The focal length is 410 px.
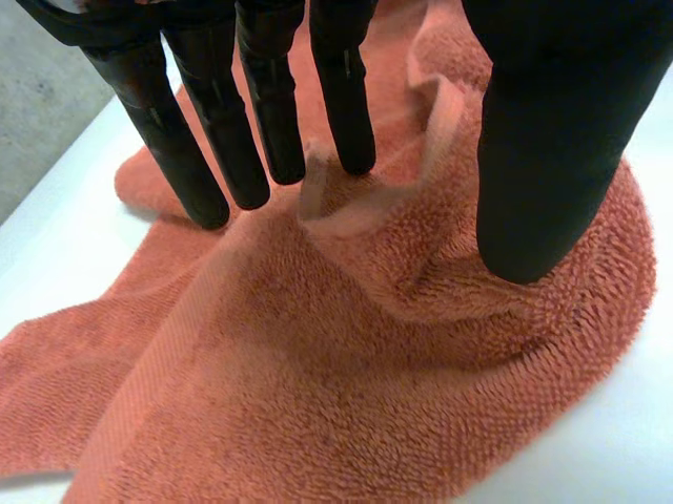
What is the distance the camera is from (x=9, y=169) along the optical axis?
22.62 inches

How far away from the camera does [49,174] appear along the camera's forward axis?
1.948 feet

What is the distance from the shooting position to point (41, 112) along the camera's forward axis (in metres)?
0.612

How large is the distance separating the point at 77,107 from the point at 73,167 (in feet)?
0.563

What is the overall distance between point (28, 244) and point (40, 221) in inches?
1.56

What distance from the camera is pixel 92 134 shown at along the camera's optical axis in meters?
0.610

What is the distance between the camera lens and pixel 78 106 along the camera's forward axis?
2.157 ft

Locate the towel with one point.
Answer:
(315,366)

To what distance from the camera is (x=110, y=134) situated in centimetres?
55.0

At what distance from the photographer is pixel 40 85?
613 mm

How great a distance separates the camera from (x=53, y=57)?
0.630 m

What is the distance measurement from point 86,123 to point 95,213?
1.183 feet

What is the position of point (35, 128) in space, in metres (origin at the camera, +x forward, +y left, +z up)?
(0.604, 0.446, 0.188)

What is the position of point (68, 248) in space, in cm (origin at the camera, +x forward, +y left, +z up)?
(38.0, 24.9, 0.7)

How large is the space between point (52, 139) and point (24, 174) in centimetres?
7.1
